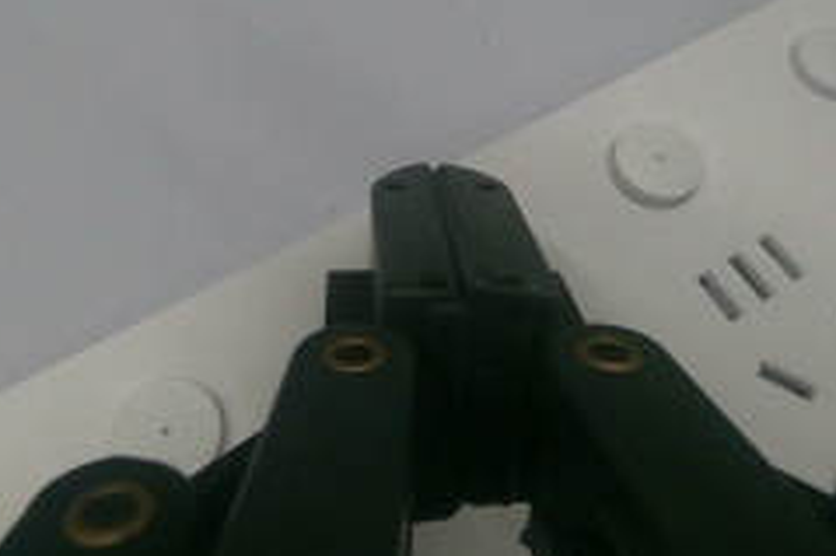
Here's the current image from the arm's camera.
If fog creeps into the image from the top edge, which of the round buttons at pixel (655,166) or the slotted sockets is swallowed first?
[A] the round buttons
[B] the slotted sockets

[A] the round buttons

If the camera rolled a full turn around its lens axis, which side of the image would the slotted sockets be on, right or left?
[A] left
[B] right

[B] right

